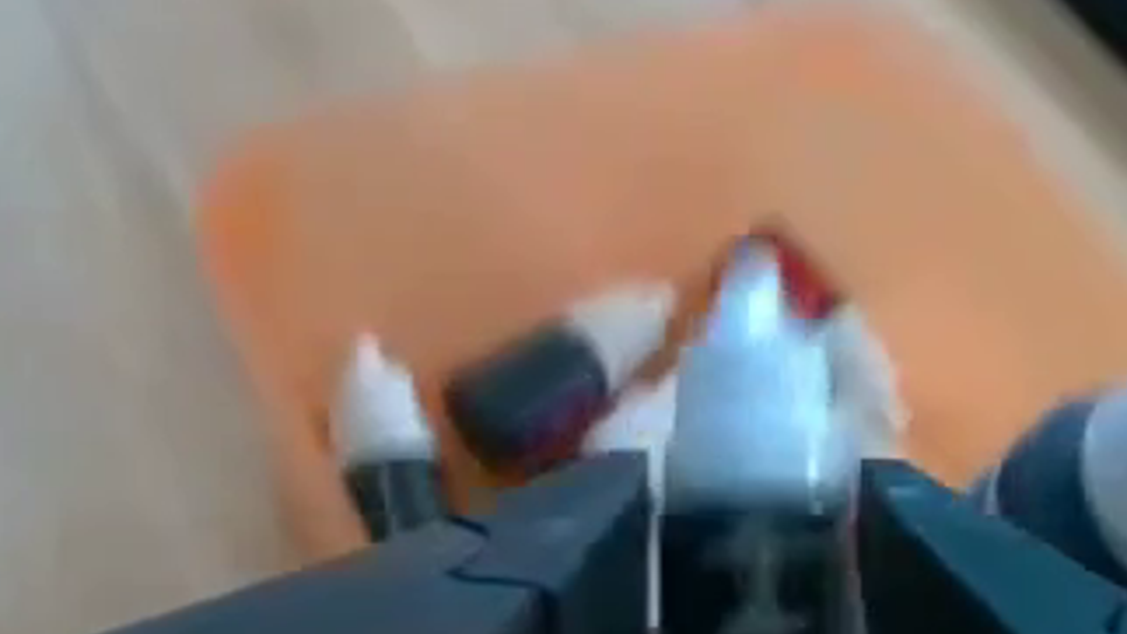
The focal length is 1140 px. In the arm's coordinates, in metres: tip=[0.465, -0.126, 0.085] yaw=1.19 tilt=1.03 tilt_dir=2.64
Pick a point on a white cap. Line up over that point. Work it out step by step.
White cap: pixel (376, 425)
Where the gripper would land: (760, 518)
Gap right in the image ≈ -0.043 m
Gap up in the image ≈ 0.042 m
Image right, in the arm's axes = (cos(yaw), sin(yaw)) = (cos(1.19), sin(1.19)) = (0.372, 0.928)
Image up, in the arm's axes = (-sin(yaw), cos(yaw)) = (-0.928, 0.372)
Move = gap right · image right + gap up · image up = -0.043 · (0.372, 0.928) + 0.042 · (-0.928, 0.372) = (-0.055, -0.024) m
Goal = tip + move = (0.465, -0.126) + (-0.055, -0.024) = (0.410, -0.150) m
Length of the move = √((-0.055)² + (-0.024)²) = 0.060 m
Lined up before moving (within 0.02 m)? 0.060 ≥ 0.02, so no
